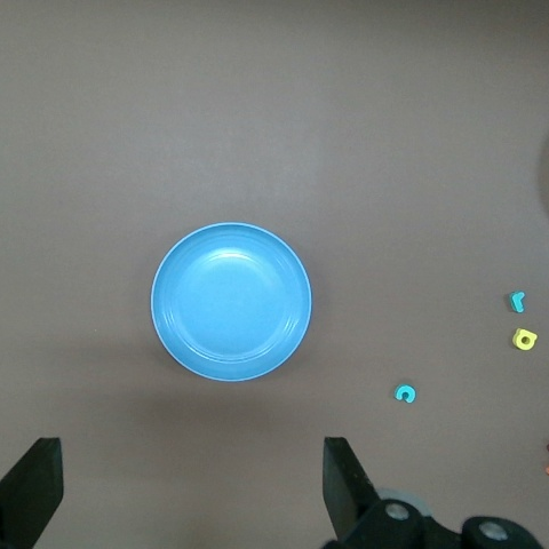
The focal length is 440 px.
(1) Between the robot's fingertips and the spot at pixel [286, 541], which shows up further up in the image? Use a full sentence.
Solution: In the image, the robot's fingertips appear further up.
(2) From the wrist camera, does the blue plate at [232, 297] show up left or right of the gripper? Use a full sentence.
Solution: To center on the blue plate at [232, 297], the arm must translate right.
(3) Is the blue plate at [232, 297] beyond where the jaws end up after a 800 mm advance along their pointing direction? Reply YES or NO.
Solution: NO.
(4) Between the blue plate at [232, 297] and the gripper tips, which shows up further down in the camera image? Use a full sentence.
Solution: The gripper tips are further down in the camera image.
